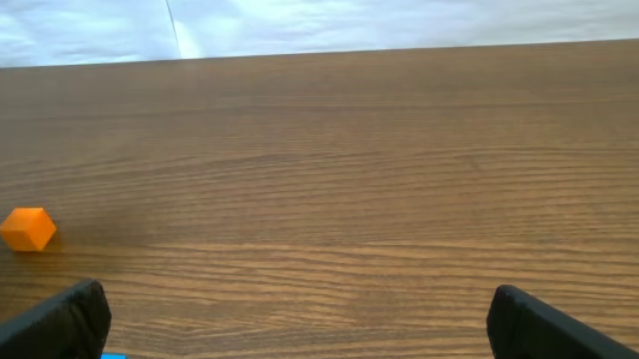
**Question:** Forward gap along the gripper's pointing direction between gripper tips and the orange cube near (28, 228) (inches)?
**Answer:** 7.4 inches

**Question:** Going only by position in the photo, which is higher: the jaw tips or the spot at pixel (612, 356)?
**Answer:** the jaw tips

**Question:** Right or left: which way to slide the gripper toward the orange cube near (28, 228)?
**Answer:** left

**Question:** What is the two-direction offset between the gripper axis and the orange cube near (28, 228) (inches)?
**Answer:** 8.9 inches left, 4.4 inches down

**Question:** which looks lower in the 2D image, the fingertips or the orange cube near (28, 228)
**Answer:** the fingertips

